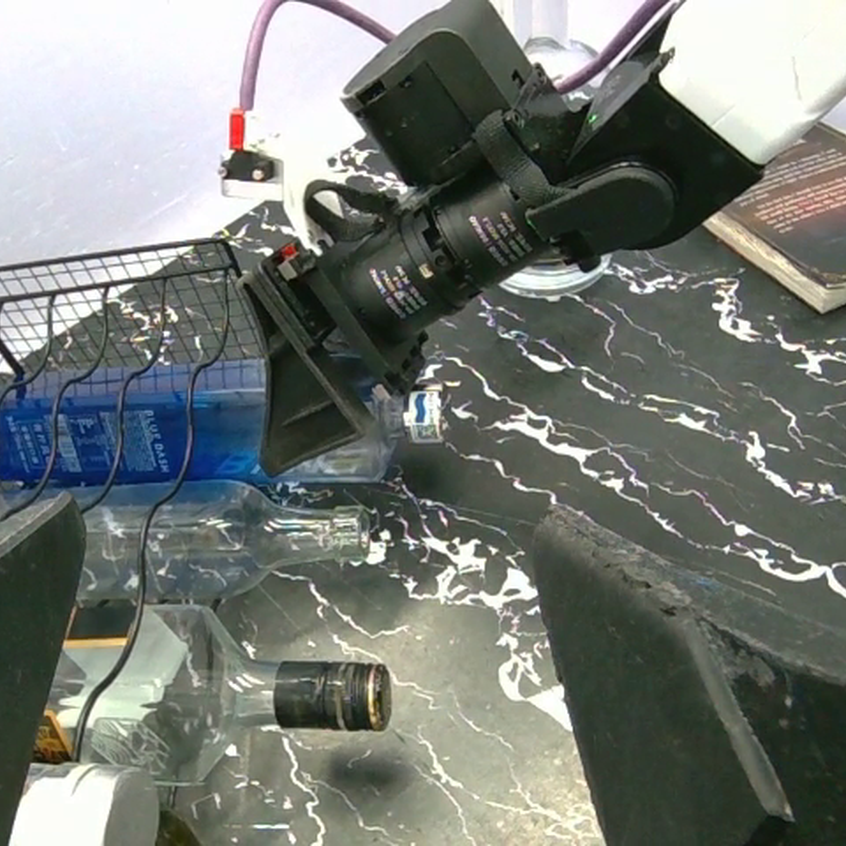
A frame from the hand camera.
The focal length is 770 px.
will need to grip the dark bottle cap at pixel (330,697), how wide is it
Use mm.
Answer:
about 28 mm
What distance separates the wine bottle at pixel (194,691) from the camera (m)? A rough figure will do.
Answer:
about 0.34 m
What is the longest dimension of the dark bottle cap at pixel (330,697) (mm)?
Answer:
about 51 mm
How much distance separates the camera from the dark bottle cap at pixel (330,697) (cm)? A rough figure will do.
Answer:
about 33 cm
